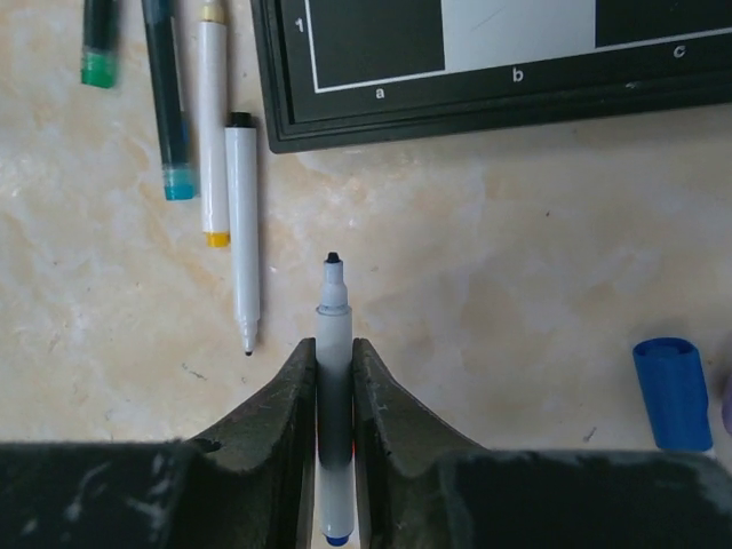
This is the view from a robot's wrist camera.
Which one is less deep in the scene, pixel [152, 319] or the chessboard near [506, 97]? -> The chessboard near [506, 97].
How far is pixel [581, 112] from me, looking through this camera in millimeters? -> Roughly 123 millimeters.
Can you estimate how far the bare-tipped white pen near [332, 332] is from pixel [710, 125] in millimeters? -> Roughly 116 millimeters.
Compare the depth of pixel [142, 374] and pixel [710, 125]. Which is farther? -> Pixel [142, 374].
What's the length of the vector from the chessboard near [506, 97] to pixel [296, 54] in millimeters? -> Roughly 58 millimeters.
